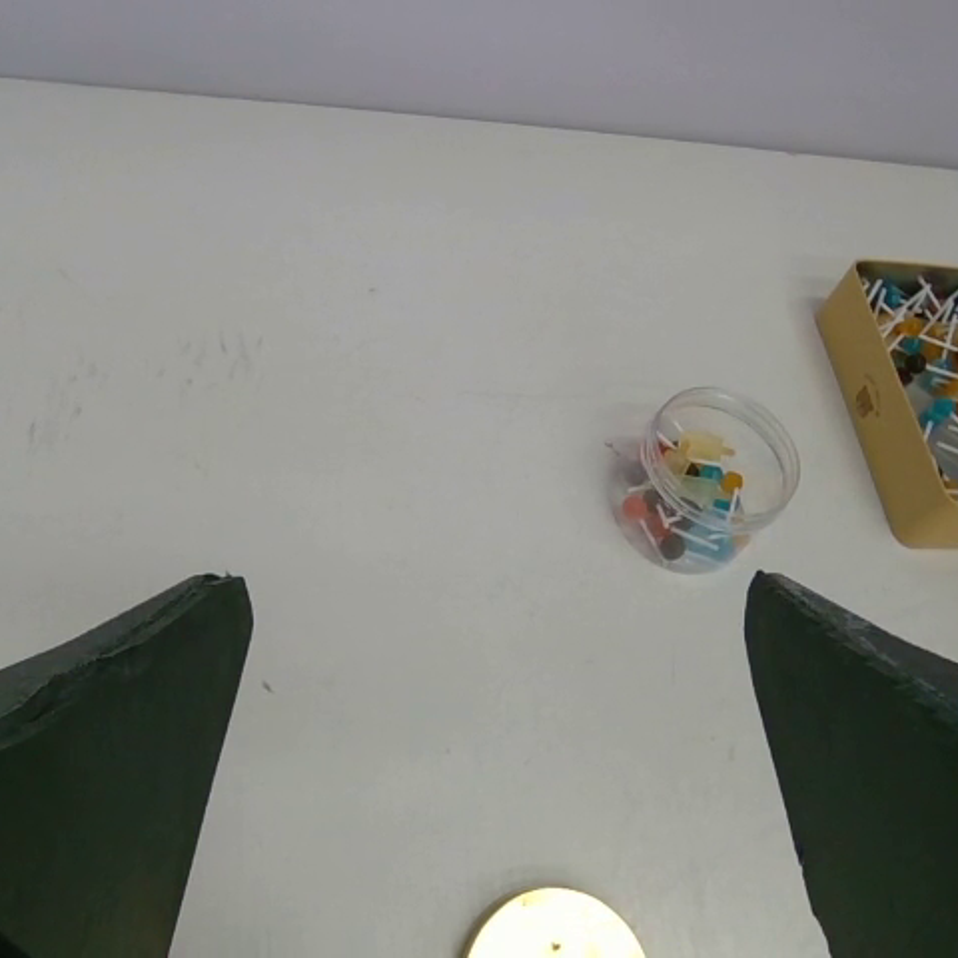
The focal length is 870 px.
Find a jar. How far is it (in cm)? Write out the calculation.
Location: (709, 470)
Opposite edges: (631, 544), (771, 415)
Apparent size = √((771 − 631)² + (544 − 415)²) = 190 px
Physical size ≈ 10.5 cm
Depth = focal length × physical size ÷ apparent size = 870 × 10.5 ÷ 190 = 48.1 cm
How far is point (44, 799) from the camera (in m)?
0.09
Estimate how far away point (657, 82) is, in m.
0.65
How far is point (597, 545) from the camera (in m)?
0.48
